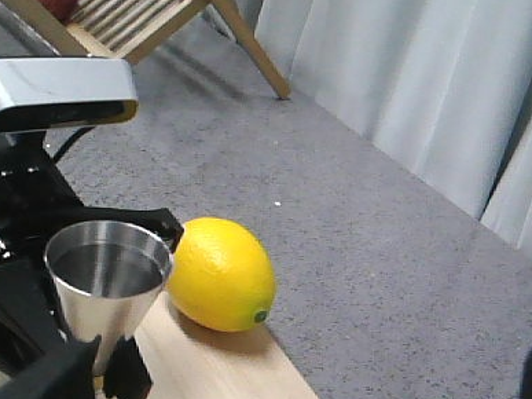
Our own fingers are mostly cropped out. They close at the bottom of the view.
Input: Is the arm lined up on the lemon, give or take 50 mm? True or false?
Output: false
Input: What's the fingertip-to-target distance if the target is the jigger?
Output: 172 mm
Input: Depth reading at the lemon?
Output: 401 mm
